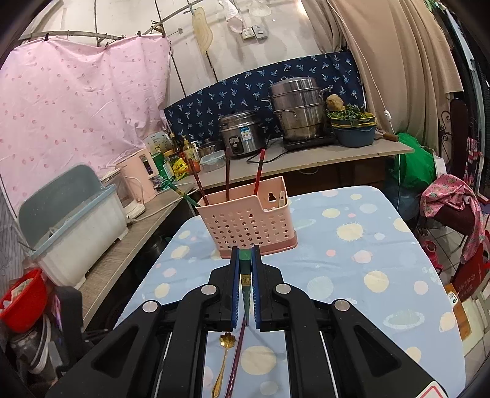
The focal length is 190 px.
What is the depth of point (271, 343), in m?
0.230
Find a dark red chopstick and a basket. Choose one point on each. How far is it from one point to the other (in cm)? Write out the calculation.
Dark red chopstick: pixel (257, 180), depth ≈ 38.8 cm
Basket: pixel (245, 221), depth ≈ 37.9 cm
Offset in the image plane ≈ 8.7 cm
Depth offset = 38.8 - 37.9 = 0.9 cm
Total distance = √(offset in the image plane² + depth offset²) = √(8.7² + 0.9²) = 8.7 cm
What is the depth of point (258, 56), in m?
1.053
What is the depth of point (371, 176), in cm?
80.3
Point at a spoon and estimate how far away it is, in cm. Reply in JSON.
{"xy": [227, 340], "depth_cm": 24.6}
